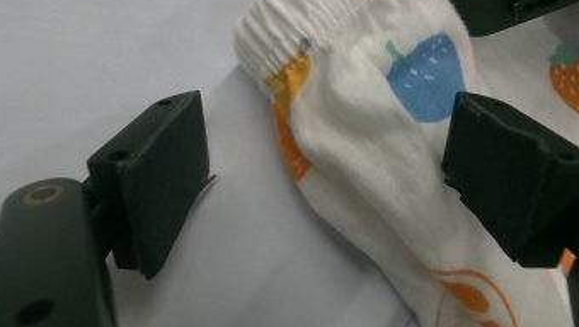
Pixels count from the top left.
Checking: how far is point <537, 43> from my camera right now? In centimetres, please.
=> Roughly 14.6 cm from the viewpoint.
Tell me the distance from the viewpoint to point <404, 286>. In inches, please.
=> 4.1 in.
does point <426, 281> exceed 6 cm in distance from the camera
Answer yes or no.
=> yes
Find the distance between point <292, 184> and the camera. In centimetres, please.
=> Point <292, 184> sits about 11.0 cm away.
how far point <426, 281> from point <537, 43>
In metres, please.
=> Somewhere around 0.113 m.
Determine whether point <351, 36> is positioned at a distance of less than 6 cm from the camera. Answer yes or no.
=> no
